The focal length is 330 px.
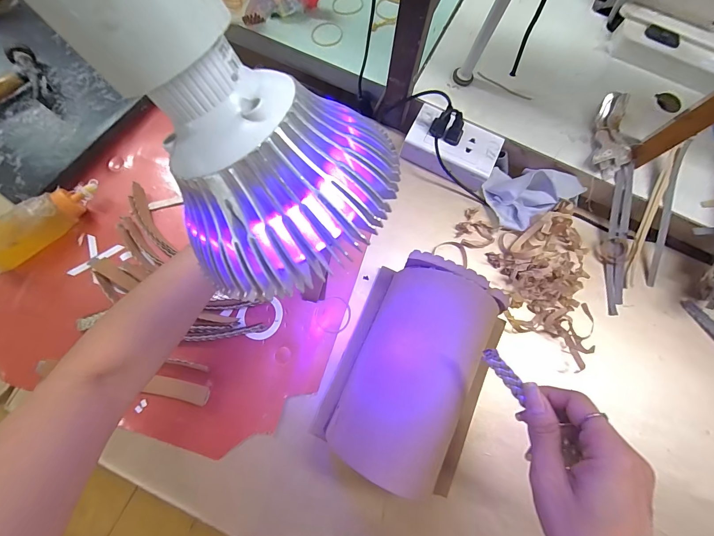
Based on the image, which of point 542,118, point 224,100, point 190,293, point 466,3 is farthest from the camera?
point 466,3

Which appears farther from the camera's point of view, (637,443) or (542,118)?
(542,118)

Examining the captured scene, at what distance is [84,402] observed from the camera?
23.4 cm

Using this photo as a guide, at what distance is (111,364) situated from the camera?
0.841ft

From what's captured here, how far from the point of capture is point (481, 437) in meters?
0.368

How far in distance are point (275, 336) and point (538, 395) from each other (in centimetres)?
27.6

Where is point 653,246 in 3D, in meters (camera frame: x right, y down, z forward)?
(0.385, -0.028, 0.425)

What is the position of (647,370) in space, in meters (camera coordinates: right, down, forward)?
(0.358, 0.127, 0.403)

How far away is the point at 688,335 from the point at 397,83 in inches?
18.80

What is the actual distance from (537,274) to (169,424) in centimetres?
45.9

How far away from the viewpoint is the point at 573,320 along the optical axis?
39.9 centimetres

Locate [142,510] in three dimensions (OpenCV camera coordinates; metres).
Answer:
(-0.635, 0.717, 0.968)

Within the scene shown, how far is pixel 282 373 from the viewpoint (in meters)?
0.380

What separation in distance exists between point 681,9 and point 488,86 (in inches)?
11.61

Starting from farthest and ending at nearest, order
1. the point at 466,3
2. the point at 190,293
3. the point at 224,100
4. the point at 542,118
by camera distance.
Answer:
the point at 466,3 > the point at 542,118 > the point at 190,293 > the point at 224,100

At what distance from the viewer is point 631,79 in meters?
0.468

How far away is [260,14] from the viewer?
1.563 ft

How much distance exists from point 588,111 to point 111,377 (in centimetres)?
61.7

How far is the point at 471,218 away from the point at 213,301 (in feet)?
1.134

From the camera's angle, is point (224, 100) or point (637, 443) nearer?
point (224, 100)

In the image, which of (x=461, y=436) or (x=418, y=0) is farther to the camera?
(x=461, y=436)

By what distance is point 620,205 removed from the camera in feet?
1.408

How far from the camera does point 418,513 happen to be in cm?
34.9
